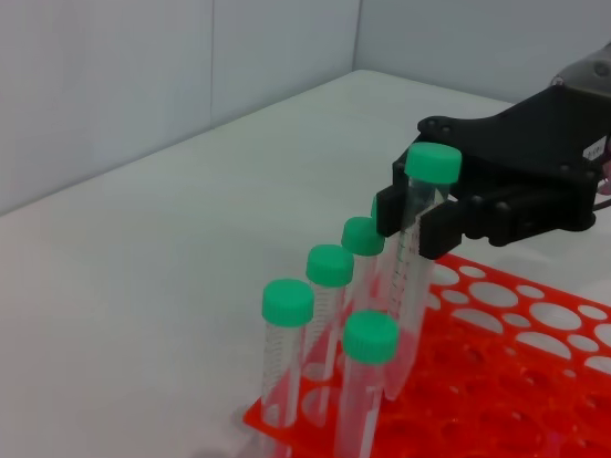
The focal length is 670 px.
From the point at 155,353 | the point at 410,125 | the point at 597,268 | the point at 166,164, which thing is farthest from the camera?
the point at 410,125

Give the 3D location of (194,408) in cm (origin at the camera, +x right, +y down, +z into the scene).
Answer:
(-6.2, 10.0, 37.3)

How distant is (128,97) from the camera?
0.632 m

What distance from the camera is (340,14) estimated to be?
0.969m

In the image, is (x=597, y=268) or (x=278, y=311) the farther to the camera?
(x=597, y=268)

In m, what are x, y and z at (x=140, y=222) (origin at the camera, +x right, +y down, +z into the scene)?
(-0.136, -0.005, 0.552)

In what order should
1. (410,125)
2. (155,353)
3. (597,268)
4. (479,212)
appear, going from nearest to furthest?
1. (479,212)
2. (155,353)
3. (597,268)
4. (410,125)

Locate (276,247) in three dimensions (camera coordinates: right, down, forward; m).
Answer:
(-0.024, 0.015, 0.542)

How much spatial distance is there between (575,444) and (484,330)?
0.282 ft

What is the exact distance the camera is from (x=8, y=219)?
0.533 m

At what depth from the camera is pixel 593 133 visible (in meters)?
0.348

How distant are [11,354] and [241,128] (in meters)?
0.434

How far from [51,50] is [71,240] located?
155 millimetres

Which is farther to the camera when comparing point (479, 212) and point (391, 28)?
point (391, 28)

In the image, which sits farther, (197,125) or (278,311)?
(197,125)

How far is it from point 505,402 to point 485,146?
0.124 m

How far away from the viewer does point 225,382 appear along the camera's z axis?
0.395m

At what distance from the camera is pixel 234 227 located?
0.562 meters

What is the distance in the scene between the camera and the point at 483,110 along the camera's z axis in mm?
935

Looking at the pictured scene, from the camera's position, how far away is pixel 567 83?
397 mm

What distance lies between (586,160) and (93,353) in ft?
0.959

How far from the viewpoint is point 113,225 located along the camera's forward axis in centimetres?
54.4

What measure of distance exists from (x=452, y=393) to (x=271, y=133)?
0.489 m
